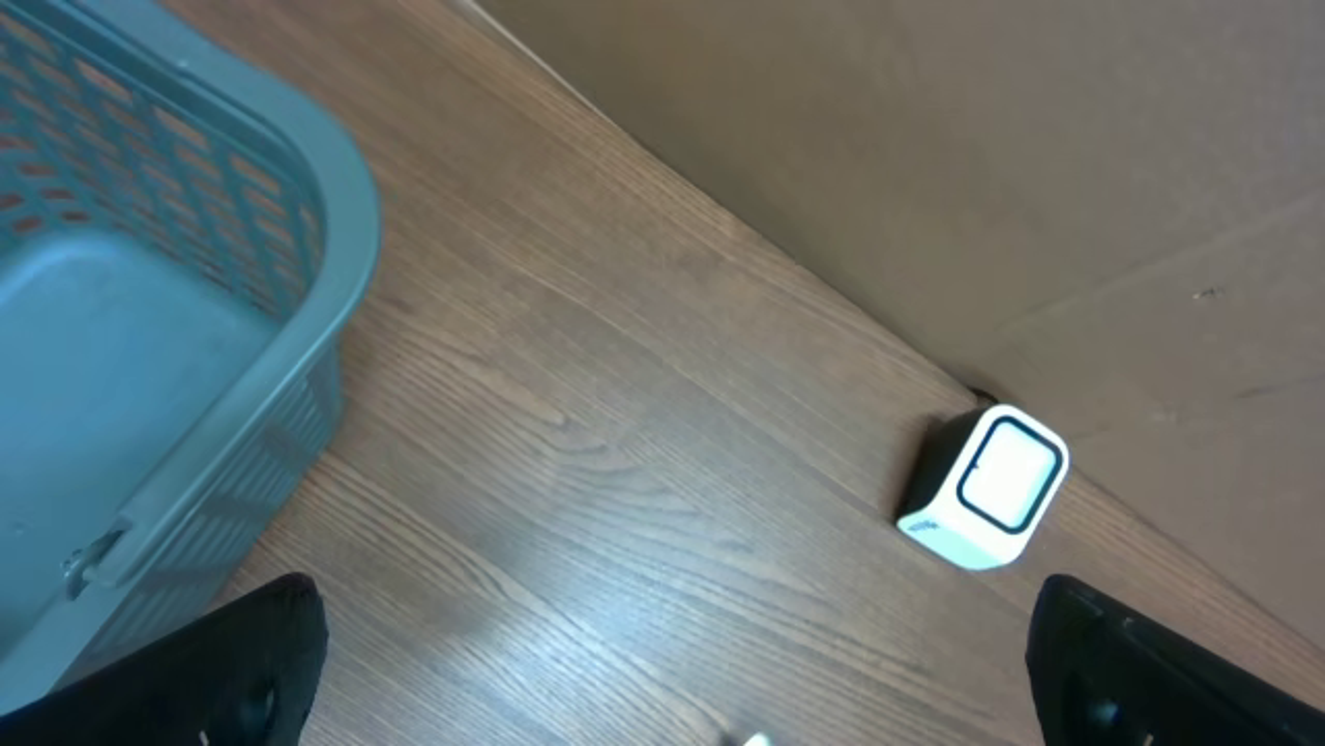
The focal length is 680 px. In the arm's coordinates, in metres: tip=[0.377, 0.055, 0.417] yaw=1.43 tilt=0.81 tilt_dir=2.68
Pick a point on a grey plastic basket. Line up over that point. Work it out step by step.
Grey plastic basket: at (177, 164)
Spot straight below the gripper: (476, 589)
Error right in the image ≈ -0.167 m
Error up in the image ≈ 0.192 m
Image right, in the arm's axes = (cos(yaw), sin(yaw)) = (cos(1.43), sin(1.43)) = (0.140, 0.990)
Image up, in the arm's axes = (-sin(yaw), cos(yaw)) = (-0.990, 0.140)
Move = error right · image right + error up · image up = -0.167 · (0.140, 0.990) + 0.192 · (-0.990, 0.140) = (-0.213, -0.138) m
New position = tip + move = (0.377, 0.055) + (-0.213, -0.138) = (0.164, -0.083) m
Length of the move = √((-0.213)² + (-0.138)²) = 0.254 m
Lined up before moving (within 0.02 m)? 0.254 ≥ 0.02, so no
